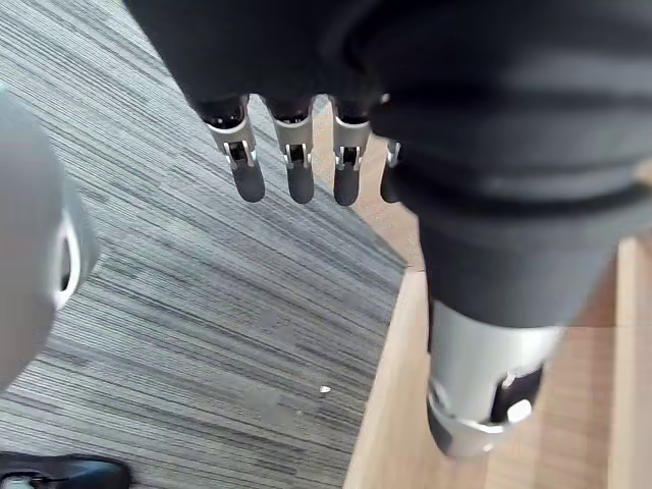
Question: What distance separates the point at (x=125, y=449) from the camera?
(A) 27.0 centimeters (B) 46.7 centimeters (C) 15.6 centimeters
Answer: B

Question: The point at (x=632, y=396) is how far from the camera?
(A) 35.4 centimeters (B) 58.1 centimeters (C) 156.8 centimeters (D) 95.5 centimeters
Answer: A

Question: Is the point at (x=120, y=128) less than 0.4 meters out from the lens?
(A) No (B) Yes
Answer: A

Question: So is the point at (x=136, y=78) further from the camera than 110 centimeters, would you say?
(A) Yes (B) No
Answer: B

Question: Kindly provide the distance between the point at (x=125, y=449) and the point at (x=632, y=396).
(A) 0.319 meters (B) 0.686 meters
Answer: B

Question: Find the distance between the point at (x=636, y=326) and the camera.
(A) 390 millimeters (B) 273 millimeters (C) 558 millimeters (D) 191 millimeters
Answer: A

